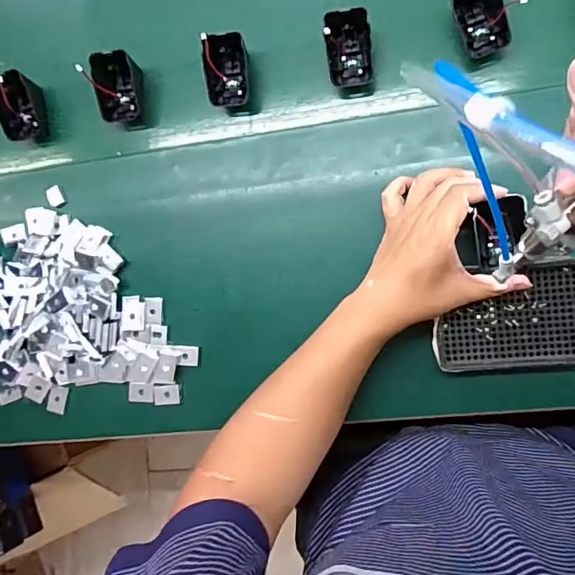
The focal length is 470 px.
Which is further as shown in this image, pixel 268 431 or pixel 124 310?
pixel 124 310

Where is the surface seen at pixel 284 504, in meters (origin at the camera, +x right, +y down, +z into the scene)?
(0.000, 0.186, 0.426)

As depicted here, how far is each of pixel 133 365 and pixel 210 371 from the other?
8.0 centimetres

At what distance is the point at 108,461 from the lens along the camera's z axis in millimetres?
1250

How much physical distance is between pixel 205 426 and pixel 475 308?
0.990 ft

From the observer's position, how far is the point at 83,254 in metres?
0.529

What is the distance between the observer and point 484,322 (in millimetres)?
420

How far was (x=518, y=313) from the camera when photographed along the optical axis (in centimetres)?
41.1

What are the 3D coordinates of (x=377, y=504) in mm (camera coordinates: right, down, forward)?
(79, 185, 414)

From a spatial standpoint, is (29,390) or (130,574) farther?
(29,390)

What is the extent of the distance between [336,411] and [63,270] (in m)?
0.325

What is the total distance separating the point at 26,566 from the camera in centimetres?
134.2

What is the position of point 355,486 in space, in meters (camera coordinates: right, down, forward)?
(0.068, 0.191, 0.466)

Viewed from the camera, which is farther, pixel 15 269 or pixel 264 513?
pixel 15 269

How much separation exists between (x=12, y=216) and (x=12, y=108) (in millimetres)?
118

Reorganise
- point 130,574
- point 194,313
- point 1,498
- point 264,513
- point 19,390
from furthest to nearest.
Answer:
point 1,498 > point 19,390 > point 194,313 > point 264,513 > point 130,574

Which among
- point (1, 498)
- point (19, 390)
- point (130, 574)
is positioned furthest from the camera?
point (1, 498)

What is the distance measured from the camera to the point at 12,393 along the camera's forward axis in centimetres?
56.4

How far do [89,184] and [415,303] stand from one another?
375 mm

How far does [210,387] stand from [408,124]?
0.335 m

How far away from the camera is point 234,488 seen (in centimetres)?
39.8

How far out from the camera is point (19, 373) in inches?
21.84

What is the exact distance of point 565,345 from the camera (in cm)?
40.2
